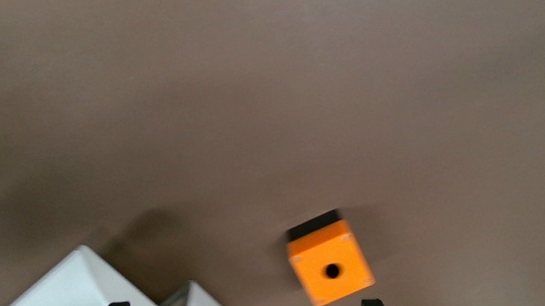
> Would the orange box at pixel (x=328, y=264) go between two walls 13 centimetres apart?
yes
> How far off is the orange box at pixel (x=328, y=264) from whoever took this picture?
About 0.460 metres from the camera.
